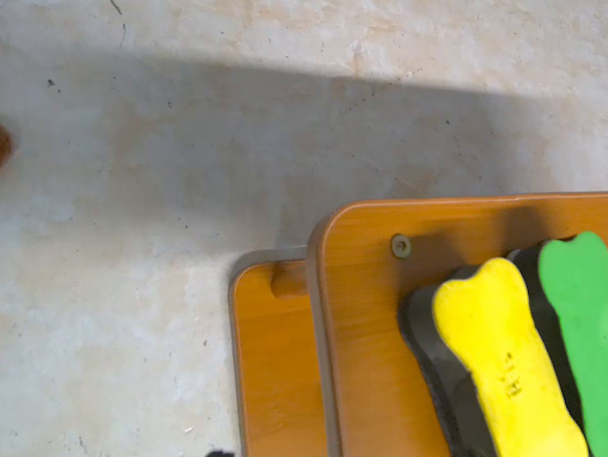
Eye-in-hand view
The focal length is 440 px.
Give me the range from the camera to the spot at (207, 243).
27.2 cm
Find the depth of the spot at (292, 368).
26.5 cm
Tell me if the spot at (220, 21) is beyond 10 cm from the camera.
Yes
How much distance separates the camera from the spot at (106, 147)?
26.4 cm
